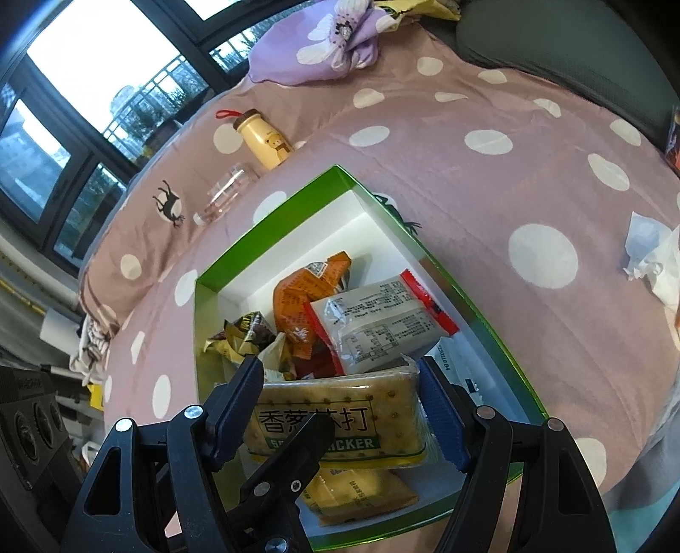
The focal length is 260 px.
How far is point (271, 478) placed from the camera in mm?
77

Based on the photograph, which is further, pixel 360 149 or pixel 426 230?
pixel 360 149

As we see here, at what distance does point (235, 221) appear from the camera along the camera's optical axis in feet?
1.423

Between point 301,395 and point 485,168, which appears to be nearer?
point 301,395

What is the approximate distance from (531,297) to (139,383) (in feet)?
1.925

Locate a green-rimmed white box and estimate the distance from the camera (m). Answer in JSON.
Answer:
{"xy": [272, 221], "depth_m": 0.254}

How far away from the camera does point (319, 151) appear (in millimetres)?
411

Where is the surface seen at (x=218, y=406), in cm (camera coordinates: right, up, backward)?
(-4.1, -3.9, -7.6)

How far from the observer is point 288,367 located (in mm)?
197

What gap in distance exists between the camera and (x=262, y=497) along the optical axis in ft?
0.214

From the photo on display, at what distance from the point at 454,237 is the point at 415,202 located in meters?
0.066

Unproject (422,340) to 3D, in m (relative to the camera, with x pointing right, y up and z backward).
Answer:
(0.058, -0.034, -0.172)

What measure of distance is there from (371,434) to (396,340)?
75 mm

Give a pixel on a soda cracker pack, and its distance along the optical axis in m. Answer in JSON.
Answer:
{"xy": [340, 419], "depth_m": 0.109}

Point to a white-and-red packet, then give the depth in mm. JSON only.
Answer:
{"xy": [383, 323], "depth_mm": 178}

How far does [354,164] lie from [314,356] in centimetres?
28.4

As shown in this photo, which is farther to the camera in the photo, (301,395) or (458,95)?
(458,95)

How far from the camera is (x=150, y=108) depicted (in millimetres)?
752

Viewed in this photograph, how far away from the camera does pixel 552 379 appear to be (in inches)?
5.15

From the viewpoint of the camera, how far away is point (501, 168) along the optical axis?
236 mm

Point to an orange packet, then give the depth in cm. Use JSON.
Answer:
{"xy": [304, 294], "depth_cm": 20.4}
